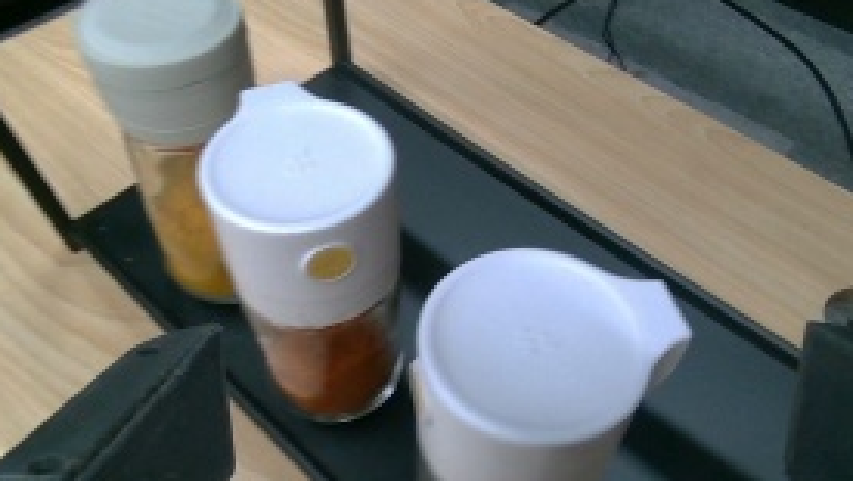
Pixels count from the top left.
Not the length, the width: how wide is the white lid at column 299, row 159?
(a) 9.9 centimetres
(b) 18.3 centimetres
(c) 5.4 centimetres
(c)

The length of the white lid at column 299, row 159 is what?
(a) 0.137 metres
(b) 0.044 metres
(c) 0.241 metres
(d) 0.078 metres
(d)

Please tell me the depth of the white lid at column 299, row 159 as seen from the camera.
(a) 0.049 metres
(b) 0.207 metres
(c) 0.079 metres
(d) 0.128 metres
(b)

